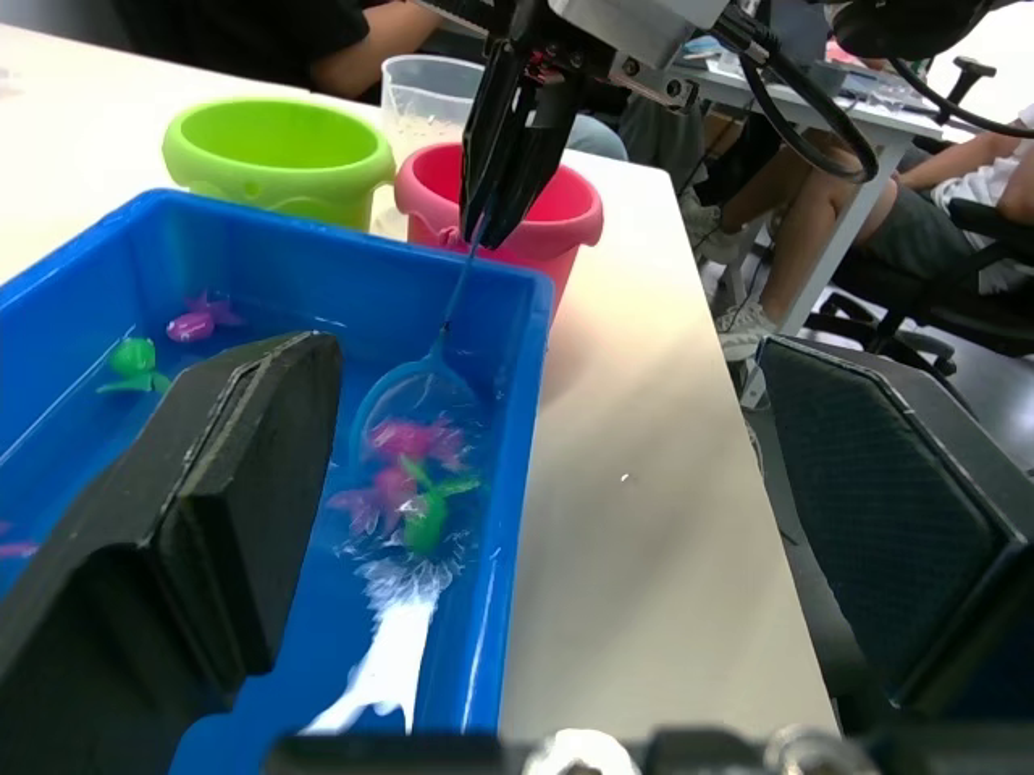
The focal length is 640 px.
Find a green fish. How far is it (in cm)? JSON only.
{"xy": [131, 362], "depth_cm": 26.9}
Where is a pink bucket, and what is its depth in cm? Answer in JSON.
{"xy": [422, 189], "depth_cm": 30.3}
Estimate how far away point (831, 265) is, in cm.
129.3
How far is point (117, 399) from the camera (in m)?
0.264
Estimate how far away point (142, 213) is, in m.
0.270
